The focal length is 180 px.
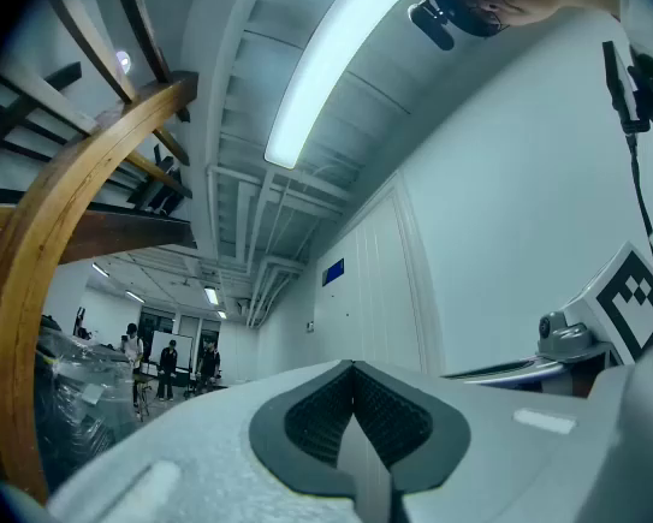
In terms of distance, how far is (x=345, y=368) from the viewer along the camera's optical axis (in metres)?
0.092

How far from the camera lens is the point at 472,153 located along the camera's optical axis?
1.626 ft

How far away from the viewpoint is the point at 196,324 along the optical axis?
165.24 inches

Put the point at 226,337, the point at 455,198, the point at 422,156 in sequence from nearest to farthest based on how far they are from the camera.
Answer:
the point at 455,198 < the point at 422,156 < the point at 226,337

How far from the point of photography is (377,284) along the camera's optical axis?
2.725ft

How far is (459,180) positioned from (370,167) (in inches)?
31.11

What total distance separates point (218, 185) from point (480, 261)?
1951 millimetres

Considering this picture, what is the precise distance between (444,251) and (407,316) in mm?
279

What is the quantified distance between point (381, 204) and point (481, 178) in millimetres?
537

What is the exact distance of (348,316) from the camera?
966 mm

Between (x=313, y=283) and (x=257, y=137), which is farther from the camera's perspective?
(x=313, y=283)

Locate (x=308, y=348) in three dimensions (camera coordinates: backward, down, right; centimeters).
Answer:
(-150.5, 76.3, -17.1)

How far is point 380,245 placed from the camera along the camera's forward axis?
0.875m

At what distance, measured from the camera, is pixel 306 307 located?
1786 millimetres

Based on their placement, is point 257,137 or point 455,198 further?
point 257,137

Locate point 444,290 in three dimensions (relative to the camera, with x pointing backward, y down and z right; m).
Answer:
(-0.513, 0.091, 0.382)

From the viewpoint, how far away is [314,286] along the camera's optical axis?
170.2 cm

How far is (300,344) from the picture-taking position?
171.3cm

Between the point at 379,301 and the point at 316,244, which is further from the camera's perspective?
the point at 316,244

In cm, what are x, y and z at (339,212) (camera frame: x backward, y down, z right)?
(-147.7, -40.9, 10.5)

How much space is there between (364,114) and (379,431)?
1.406 metres

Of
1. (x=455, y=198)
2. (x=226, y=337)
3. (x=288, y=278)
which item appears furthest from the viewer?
(x=226, y=337)

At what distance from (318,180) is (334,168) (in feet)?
0.891
